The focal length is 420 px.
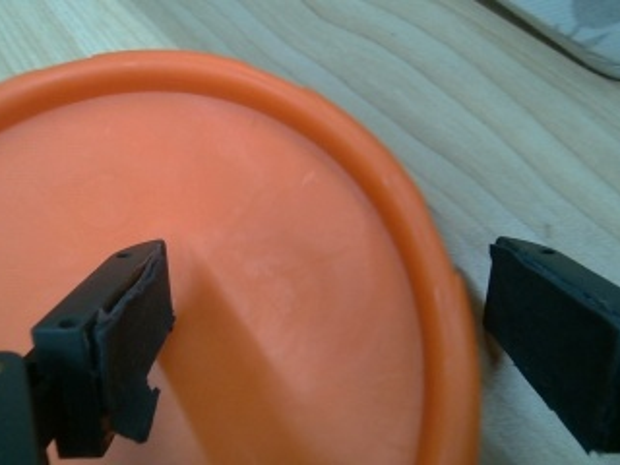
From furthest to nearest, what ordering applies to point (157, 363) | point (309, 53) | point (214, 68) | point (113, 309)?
1. point (309, 53)
2. point (214, 68)
3. point (157, 363)
4. point (113, 309)

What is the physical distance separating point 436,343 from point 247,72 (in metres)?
0.08

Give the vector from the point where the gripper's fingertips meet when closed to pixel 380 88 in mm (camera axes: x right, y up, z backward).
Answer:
(18, 51, -17)

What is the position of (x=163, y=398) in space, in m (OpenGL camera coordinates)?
(-0.032, -0.036, -0.091)

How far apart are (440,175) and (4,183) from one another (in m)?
0.11

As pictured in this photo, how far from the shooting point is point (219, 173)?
0.352ft

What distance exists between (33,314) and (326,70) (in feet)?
0.34

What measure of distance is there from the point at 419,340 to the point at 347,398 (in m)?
0.02

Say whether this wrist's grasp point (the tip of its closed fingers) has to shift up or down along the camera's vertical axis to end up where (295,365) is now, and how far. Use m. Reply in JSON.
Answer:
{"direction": "down", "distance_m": 0.024}

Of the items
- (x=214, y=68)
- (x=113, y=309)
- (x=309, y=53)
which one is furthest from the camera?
(x=309, y=53)

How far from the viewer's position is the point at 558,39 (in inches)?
5.02

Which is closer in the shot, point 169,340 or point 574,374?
point 574,374

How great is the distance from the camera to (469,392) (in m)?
0.08

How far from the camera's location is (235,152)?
0.11m

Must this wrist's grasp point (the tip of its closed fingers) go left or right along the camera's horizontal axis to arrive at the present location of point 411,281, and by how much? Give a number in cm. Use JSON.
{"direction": "right", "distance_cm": 2.0}

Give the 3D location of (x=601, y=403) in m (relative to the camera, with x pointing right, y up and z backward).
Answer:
(0.042, -0.025, -0.062)

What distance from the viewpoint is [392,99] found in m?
0.13

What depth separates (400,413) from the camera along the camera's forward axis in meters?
0.09

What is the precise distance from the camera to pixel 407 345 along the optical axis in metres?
0.10

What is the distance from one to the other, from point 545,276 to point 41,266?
10.9 cm

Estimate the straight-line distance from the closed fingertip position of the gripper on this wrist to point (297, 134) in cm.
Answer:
3.4

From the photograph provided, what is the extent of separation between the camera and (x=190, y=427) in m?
0.09

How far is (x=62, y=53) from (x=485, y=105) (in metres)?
0.14

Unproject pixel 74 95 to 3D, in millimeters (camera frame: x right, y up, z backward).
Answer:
(-58, 34, -101)

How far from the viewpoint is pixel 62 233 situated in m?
0.09

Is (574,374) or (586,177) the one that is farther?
(586,177)

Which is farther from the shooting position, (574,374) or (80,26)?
(80,26)
